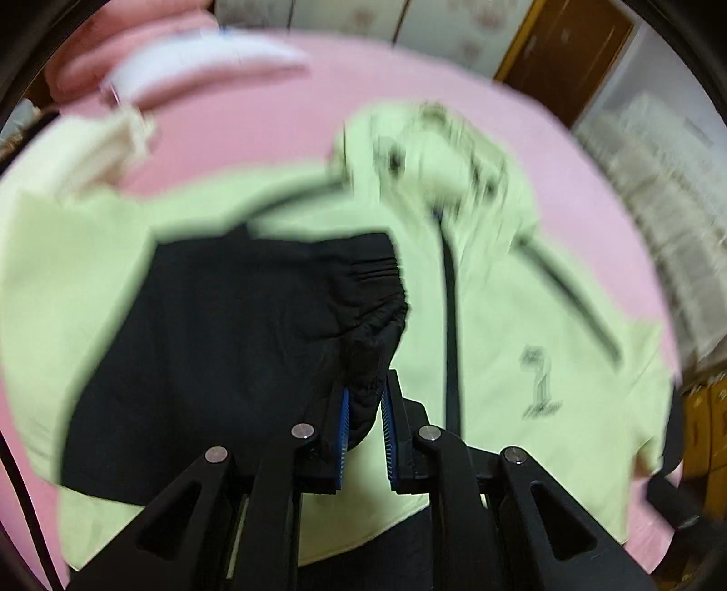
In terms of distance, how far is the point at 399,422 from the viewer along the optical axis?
0.09 m

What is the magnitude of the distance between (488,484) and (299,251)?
0.562 feet

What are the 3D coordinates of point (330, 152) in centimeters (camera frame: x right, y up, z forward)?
(-3.3, 16.4, 25.9)

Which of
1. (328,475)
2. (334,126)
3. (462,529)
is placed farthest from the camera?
(334,126)

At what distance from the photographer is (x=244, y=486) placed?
2.67 inches

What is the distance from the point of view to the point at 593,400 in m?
0.18

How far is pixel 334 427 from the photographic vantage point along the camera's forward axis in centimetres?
8.8

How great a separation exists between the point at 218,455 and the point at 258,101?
419 millimetres

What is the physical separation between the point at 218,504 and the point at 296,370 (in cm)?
10.6

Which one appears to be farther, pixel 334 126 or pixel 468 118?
pixel 468 118

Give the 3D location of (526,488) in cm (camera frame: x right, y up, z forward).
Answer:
(4.3, -4.7, 5.4)

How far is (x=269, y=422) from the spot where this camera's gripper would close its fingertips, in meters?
0.06

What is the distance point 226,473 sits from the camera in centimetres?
6.4

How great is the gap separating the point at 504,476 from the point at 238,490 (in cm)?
7.8

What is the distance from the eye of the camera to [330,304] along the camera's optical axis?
0.17 meters

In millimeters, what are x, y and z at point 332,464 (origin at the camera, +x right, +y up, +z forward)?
(-9, -45, 74)

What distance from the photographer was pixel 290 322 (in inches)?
6.77

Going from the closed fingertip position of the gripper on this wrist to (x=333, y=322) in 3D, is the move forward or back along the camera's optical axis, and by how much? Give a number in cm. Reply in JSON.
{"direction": "forward", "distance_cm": 3.9}

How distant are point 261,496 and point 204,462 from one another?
0.02 metres

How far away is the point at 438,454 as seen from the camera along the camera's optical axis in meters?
0.07

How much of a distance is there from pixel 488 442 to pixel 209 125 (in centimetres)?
41.5

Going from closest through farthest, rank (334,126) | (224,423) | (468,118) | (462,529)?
1. (462,529)
2. (224,423)
3. (334,126)
4. (468,118)

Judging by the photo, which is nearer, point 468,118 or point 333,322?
point 333,322

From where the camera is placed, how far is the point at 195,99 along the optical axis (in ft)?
0.91

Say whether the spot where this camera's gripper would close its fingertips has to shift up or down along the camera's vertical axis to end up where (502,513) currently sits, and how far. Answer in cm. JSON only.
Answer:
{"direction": "down", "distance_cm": 2.1}

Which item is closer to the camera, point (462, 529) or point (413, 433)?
point (462, 529)

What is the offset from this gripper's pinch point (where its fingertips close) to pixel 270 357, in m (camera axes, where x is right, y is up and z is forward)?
(-0.055, 0.007, 0.033)
